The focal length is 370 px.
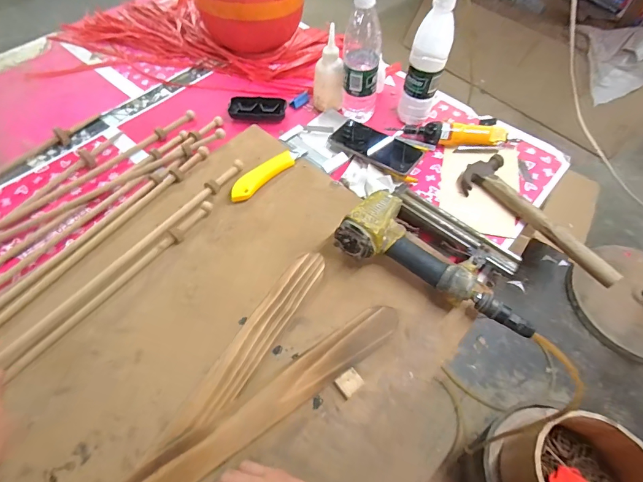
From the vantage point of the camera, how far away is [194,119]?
2.301ft

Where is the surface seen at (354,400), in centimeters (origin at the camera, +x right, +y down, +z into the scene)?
(3.9, 19.2, 44.2)

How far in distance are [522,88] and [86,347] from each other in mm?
1758

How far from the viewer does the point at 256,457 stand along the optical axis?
0.406 meters

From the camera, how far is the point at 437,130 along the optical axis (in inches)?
25.68

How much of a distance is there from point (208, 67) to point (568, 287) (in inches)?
47.36

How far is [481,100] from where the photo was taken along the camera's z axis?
66.47 inches

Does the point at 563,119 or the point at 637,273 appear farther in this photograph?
the point at 563,119

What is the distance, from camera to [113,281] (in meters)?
0.513

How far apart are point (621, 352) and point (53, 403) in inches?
52.79

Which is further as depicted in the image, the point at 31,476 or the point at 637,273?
the point at 637,273

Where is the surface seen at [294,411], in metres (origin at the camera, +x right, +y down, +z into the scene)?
(-0.031, 0.199, 0.430)

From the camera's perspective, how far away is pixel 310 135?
0.696 m

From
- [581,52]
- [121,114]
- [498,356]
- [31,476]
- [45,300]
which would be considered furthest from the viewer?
[581,52]

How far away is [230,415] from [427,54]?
0.595 metres

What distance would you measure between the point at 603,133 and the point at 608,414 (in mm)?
1044

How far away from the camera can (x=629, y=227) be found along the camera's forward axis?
1.291 meters

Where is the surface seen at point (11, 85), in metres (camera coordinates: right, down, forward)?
(-0.608, -0.305, 0.722)

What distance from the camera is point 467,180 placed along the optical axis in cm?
61.0

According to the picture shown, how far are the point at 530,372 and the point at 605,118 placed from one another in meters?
1.038

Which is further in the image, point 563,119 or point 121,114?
point 563,119

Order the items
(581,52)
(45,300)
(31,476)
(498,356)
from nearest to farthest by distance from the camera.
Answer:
(31,476) → (45,300) → (498,356) → (581,52)

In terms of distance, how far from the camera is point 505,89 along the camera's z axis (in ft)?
5.247
